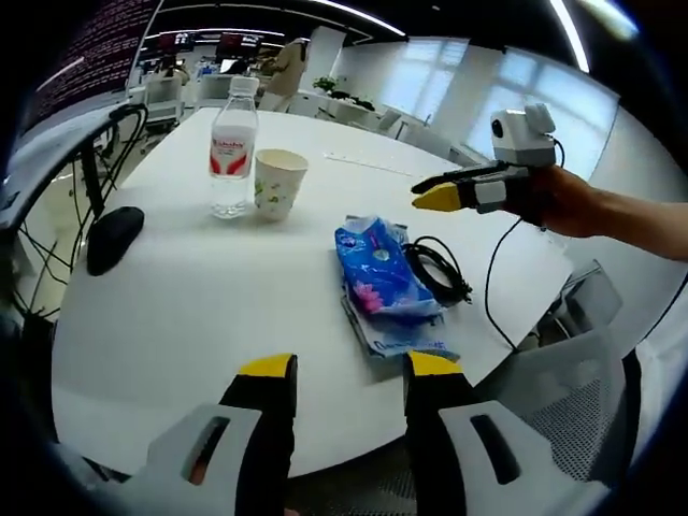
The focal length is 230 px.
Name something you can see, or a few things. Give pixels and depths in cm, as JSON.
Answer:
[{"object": "blue tissue pack", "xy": [378, 274], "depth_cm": 22.7}, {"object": "round white table", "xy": [183, 323], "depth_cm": 14.8}]

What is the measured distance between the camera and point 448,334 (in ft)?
0.79

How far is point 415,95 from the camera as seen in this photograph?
9.873 feet

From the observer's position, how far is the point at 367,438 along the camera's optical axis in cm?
13.4

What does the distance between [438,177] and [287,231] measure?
197 mm

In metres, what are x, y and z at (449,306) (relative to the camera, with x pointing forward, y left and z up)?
(0.280, -0.132, -0.067)

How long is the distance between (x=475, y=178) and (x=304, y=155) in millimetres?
428

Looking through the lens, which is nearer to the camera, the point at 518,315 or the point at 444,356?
the point at 444,356

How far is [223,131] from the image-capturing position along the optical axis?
181 mm

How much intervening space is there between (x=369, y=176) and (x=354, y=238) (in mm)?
314

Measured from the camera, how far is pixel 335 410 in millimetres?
147

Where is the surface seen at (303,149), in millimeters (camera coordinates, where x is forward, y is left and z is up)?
(540, 124, 279)

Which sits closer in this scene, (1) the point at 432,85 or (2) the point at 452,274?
(2) the point at 452,274

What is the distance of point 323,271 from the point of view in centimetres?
25.2

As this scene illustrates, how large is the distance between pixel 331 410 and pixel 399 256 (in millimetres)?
175

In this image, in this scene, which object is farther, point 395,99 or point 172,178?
point 395,99

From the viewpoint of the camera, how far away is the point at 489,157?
222.2cm

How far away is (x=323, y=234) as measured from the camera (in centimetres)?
30.1
